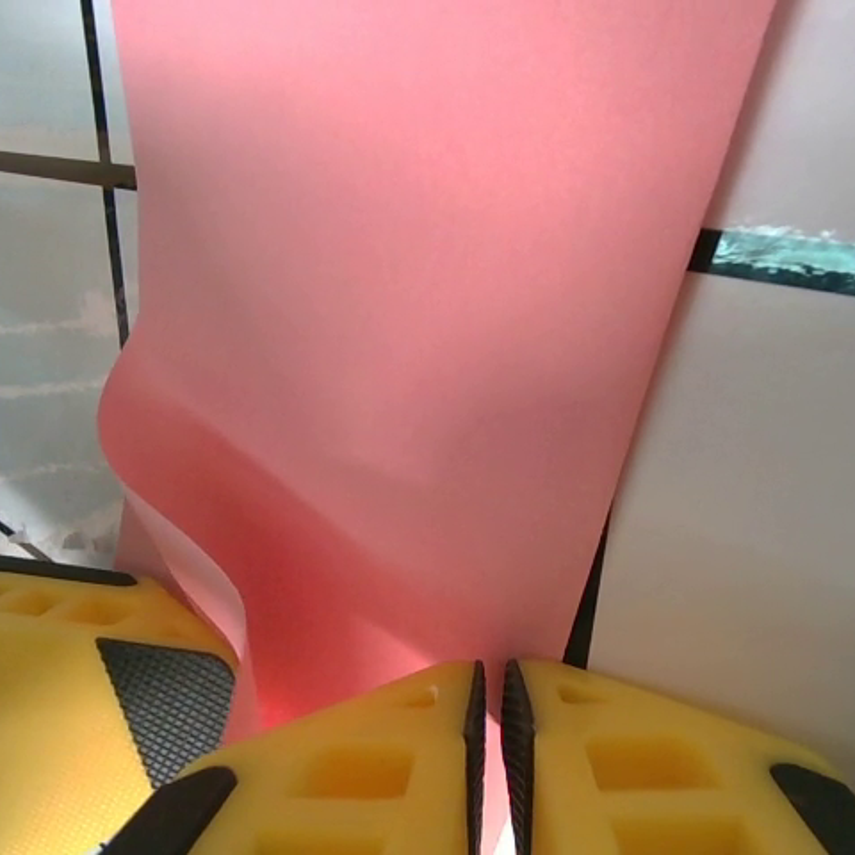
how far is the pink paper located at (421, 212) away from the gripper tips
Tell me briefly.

Approximately 6.2cm.

